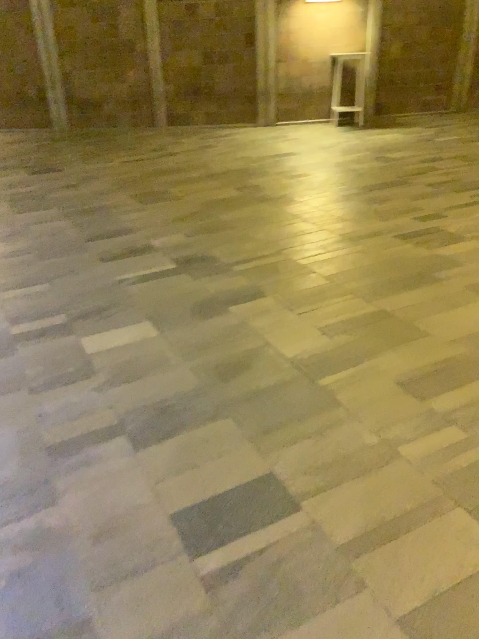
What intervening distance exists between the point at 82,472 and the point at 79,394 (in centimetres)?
51

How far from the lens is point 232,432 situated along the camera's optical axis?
84.0 inches

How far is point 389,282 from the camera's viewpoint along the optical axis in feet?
11.1

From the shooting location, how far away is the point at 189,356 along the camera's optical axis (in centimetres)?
267

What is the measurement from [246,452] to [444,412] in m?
0.84

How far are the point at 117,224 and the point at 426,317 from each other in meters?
2.90

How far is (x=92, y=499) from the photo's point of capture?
1.83m

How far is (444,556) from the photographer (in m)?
1.57

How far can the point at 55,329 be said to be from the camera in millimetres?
2965

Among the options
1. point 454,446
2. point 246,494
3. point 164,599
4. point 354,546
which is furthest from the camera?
point 454,446

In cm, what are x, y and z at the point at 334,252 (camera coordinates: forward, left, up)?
(391, -71, 45)

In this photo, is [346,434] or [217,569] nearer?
[217,569]

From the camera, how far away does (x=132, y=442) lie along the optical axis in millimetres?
2094

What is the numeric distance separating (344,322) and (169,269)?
1365mm

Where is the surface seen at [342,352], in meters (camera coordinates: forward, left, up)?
(2.66, -0.52, -0.20)

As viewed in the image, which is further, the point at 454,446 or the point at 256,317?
the point at 256,317

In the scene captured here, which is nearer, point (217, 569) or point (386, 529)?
point (217, 569)

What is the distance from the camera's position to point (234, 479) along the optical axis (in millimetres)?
1899

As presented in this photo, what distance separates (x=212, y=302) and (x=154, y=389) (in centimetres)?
93

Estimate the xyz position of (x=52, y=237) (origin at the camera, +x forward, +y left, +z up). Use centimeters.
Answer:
(450, 158, 64)

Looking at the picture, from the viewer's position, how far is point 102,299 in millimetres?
3311

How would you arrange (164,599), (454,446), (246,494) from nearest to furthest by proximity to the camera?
(164,599)
(246,494)
(454,446)

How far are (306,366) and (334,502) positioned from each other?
2.83 ft
